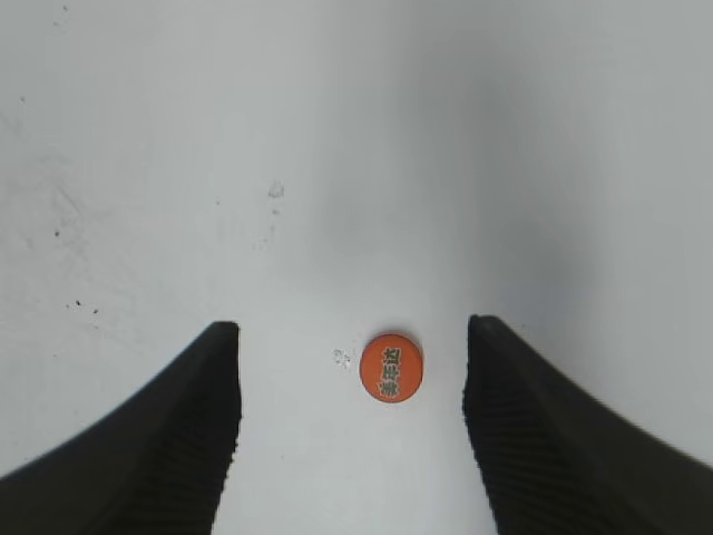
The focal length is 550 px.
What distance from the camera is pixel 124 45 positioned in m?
0.262

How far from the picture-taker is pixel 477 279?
25.0cm

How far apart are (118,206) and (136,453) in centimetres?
21.7

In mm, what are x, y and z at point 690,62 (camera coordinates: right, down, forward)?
(143, -80, 238)

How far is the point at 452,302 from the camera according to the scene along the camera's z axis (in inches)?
9.91

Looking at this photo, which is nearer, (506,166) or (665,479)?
(665,479)

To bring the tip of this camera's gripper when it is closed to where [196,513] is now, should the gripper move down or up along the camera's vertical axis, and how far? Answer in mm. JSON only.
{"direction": "down", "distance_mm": 19}

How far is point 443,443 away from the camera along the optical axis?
0.834 feet

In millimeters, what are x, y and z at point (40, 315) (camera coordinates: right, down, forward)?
(-156, 34, 271)

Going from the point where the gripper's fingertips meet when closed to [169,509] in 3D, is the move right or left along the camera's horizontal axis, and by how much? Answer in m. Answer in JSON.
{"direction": "left", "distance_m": 0.026}

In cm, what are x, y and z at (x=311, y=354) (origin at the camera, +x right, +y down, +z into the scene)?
(-2.3, 5.1, 25.9)

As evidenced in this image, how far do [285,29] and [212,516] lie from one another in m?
0.214

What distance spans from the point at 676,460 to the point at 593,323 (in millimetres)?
189

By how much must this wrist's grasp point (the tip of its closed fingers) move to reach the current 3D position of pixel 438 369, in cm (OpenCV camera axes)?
(3.8, 3.1, 13.2)

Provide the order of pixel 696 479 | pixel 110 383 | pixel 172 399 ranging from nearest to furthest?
pixel 696 479, pixel 172 399, pixel 110 383

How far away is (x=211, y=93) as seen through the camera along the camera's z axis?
0.259 m

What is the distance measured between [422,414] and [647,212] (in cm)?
13.5

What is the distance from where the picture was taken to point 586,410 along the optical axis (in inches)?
3.23

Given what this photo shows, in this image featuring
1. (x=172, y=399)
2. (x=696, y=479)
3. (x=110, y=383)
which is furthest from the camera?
(x=110, y=383)

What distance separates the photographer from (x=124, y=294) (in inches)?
10.48

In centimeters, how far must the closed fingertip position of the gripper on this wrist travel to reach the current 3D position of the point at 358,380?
14.1

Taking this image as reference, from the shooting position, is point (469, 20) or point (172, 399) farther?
point (469, 20)

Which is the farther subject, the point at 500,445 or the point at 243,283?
the point at 243,283

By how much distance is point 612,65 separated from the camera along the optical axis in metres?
0.241

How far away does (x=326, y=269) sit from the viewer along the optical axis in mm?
257

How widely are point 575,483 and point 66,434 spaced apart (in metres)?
0.273

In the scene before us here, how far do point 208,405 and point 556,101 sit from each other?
0.682ft
